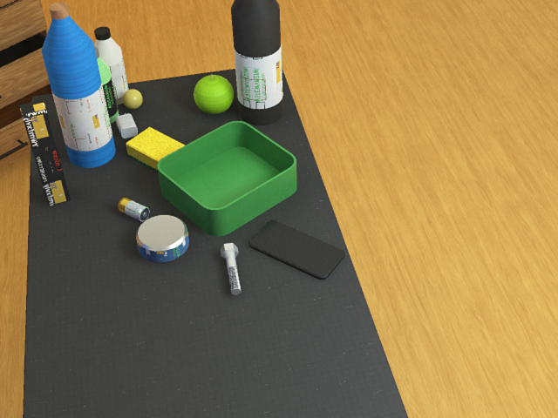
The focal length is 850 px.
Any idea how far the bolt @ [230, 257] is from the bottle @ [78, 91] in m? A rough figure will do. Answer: 0.4
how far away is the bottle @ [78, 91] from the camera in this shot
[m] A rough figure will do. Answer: 1.5
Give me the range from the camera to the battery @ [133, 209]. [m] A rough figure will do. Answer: 1.5
